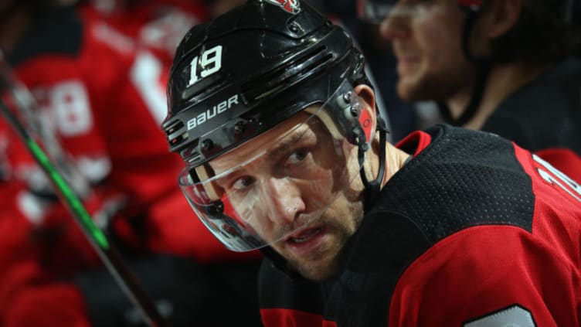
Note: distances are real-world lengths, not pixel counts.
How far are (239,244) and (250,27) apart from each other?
45cm

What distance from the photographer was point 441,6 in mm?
4672

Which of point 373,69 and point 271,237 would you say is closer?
point 271,237

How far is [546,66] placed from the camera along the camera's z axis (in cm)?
472

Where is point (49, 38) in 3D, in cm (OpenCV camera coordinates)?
(-98, -51, 624)

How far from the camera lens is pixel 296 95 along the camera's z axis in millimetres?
2764

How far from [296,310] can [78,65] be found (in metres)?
3.35

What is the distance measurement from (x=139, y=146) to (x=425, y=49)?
2.43 m

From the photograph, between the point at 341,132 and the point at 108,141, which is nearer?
the point at 341,132

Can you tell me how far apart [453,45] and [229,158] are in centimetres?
197

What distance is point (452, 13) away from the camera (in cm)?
465

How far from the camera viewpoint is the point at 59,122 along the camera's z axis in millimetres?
6281

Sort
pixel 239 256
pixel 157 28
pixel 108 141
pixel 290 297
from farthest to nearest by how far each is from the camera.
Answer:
pixel 157 28 → pixel 108 141 → pixel 239 256 → pixel 290 297

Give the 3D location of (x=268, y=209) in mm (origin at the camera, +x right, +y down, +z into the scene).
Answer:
(-41, 86, 2840)

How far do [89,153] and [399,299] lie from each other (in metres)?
4.12

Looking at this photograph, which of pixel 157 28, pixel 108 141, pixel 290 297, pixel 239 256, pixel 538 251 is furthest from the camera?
pixel 157 28

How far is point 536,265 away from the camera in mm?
2490

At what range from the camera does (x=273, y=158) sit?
2795mm

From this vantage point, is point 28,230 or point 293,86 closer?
point 293,86

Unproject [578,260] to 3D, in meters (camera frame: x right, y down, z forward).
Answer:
(0.49, 0.17, 2.60)

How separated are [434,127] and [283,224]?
54cm

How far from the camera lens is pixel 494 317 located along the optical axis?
2.37 meters

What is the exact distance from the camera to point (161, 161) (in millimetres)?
6914
